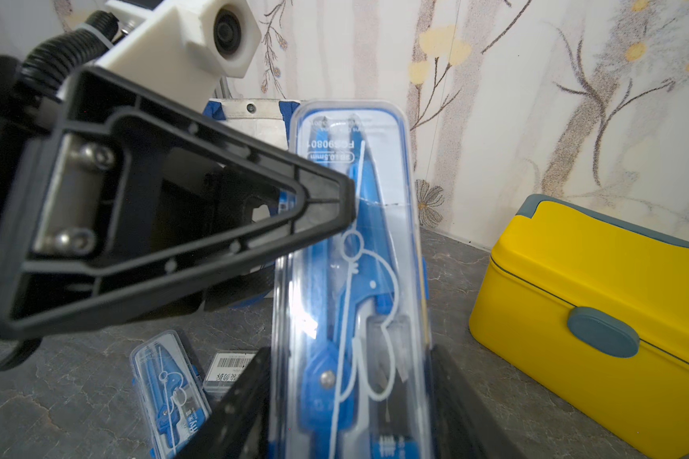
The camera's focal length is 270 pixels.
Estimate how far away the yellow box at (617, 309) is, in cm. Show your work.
Real span ≈ 19.6 cm
Edges: (584, 413), (644, 228)
Span in pixels = √((644 − 584)² + (413 − 228)²) = 194 px
Distance from the camera = focal length × real span / span in pixels = 270 × 19.6 / 194 = 27.3 cm
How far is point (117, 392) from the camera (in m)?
0.302
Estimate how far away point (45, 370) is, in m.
0.322
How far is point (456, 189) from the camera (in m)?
0.518
